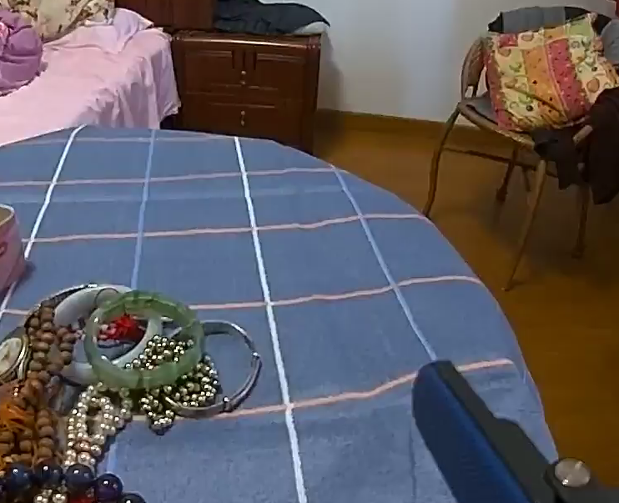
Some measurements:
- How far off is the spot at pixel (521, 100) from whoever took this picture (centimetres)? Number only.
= 132
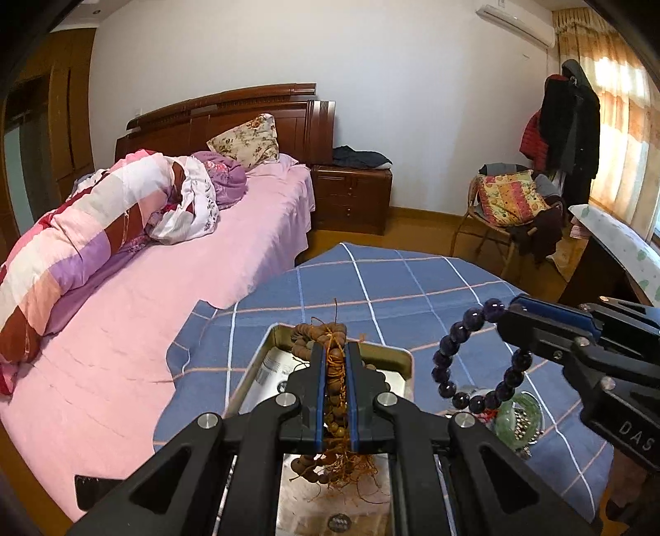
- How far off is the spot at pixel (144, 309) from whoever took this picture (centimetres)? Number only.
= 50
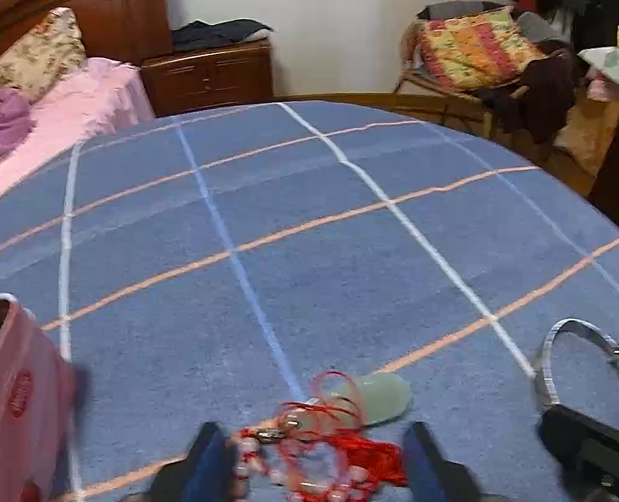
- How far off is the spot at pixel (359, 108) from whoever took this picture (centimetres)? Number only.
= 32
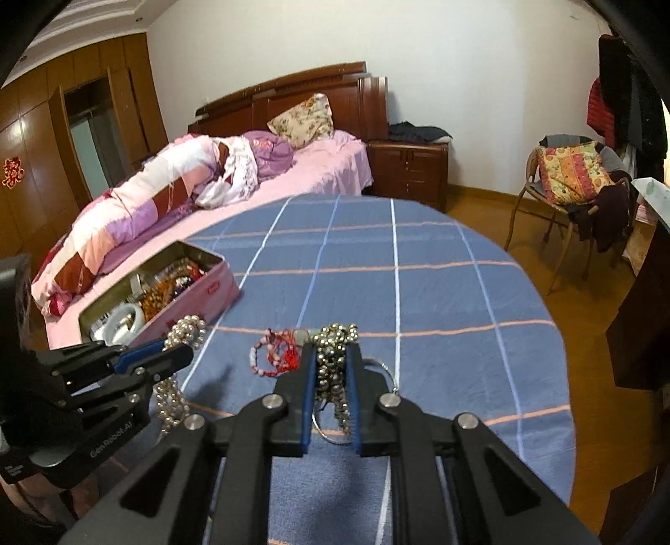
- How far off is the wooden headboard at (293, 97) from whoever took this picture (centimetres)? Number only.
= 153
